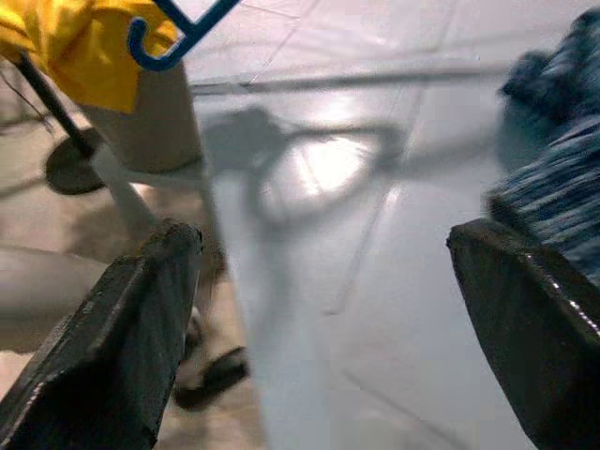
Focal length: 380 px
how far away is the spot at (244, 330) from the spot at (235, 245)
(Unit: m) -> 0.051 m
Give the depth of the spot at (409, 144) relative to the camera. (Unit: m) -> 0.262 m
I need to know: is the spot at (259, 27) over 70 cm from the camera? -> no
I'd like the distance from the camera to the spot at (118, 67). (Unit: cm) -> 57.8 cm
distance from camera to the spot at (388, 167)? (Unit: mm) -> 251 mm
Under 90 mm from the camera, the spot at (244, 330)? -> no
